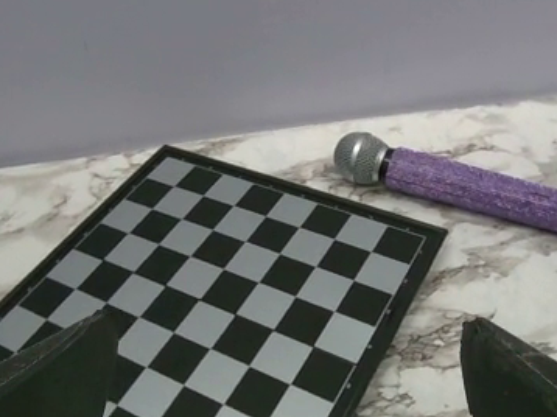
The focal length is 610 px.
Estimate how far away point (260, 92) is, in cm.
66.2
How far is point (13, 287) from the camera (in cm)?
56.2
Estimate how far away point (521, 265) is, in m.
0.534
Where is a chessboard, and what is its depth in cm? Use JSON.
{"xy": [254, 293], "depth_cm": 50.7}
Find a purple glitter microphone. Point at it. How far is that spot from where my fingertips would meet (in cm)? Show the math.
Where the fingertips would meet: at (286, 331), depth ≈ 14.9 cm
Purple glitter microphone: at (364, 161), depth ≈ 58.5 cm
Forward = object depth − fingertip depth = 58.5 − 14.9 = 43.6 cm
Right of the fingertips ≈ 5.7 cm
Down from the fingertips ≈ -10.8 cm
Total distance = √(forward² + right² + down²) = √(43.6² + 5.7² + (-10.8)²) = 45.3 cm
